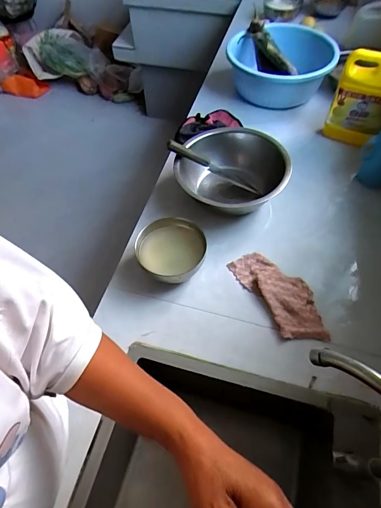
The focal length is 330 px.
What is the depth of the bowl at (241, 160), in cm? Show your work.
Edges: (172, 169), (292, 169)
True size: about 29.5 cm
Size in the image = 292 - 172 = 120 px
Depth = focal length * true size / size in the image = 330 * 29.5 / 120 = 81.1 cm
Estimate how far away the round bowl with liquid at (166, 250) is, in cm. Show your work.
Edges: (134, 250), (207, 250)
True size: about 15.7 cm
Size in the image = 207 - 134 = 73 px
Depth = focal length * true size / size in the image = 330 * 15.7 / 73 = 71.0 cm
